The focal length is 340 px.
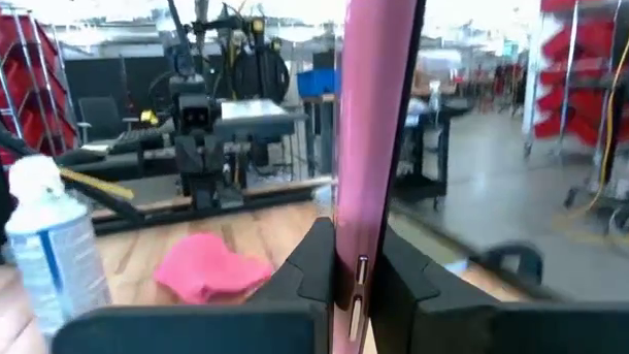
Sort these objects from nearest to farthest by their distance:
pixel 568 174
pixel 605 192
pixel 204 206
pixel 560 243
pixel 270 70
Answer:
pixel 204 206 → pixel 270 70 → pixel 560 243 → pixel 605 192 → pixel 568 174

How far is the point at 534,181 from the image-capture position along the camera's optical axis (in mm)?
3291

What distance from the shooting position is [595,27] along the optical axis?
3459 millimetres

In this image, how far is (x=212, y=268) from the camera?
0.454 metres

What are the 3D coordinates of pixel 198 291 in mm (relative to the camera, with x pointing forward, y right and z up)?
(403, -140, -138)

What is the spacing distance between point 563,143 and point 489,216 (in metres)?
2.054

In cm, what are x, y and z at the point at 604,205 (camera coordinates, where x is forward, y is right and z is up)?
(246.5, 219.2, -21.8)

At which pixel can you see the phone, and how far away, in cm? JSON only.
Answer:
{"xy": [377, 114], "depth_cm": 6.9}

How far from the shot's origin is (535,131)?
4100 mm

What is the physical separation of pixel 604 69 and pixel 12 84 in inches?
205.93

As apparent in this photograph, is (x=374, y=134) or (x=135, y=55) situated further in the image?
(x=135, y=55)

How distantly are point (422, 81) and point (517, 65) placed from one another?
2361 mm

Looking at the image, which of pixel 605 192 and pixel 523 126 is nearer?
pixel 605 192

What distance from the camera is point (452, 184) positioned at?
3.340 meters

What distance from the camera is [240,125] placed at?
105.3cm

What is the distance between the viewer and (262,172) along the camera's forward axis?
3.848m

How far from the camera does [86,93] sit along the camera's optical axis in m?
3.450

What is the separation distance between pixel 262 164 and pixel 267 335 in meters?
3.895
